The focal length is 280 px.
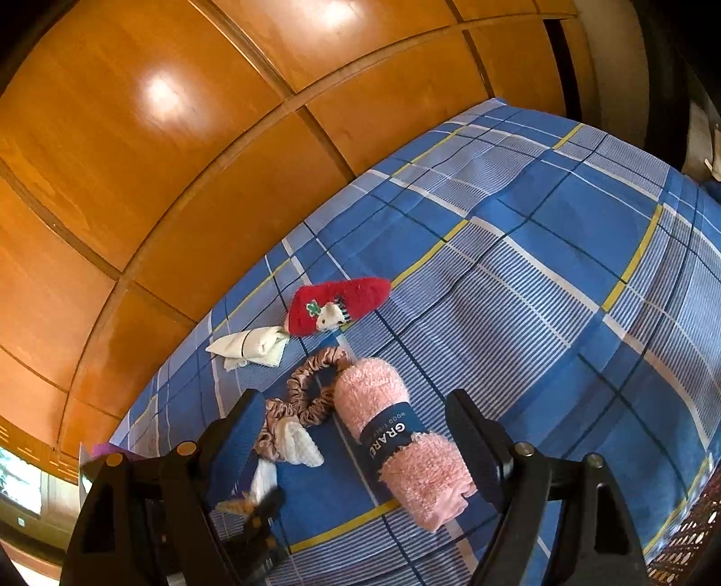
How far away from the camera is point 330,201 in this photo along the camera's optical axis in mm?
396

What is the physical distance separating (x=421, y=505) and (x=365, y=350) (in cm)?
13.9

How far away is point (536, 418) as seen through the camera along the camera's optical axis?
0.452 feet

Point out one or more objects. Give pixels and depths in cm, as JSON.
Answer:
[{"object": "red fuzzy sock", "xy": [337, 304], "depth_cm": 24.0}, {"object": "brown scrunchie", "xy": [315, 388], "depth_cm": 23.8}, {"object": "folded cream cloth", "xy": [249, 347], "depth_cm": 27.1}, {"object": "rolled pink towel", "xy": [401, 442], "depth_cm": 14.1}]

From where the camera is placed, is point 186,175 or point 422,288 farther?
point 186,175

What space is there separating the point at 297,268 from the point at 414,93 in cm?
36.1

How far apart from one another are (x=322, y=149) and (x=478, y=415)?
415 millimetres

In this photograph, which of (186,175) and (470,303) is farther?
(186,175)

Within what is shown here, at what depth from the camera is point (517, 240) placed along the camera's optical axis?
0.679 ft

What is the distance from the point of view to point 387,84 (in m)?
0.330

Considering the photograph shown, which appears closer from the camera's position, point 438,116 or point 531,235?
point 531,235

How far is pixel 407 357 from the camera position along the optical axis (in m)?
0.211

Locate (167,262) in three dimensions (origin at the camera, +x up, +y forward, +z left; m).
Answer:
(0.083, 0.363, 0.297)

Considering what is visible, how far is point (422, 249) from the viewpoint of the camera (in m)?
0.258

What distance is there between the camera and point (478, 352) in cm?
18.3

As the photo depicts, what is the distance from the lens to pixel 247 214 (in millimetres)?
384

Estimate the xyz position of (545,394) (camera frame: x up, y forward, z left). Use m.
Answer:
(-0.051, 0.142, -0.123)

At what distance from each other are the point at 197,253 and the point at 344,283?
29.2 centimetres
